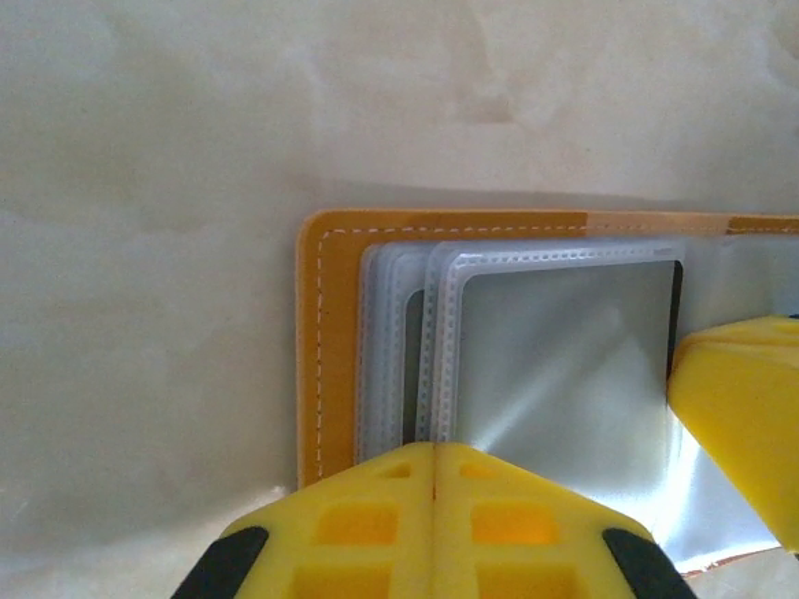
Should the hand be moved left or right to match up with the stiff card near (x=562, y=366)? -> Right.
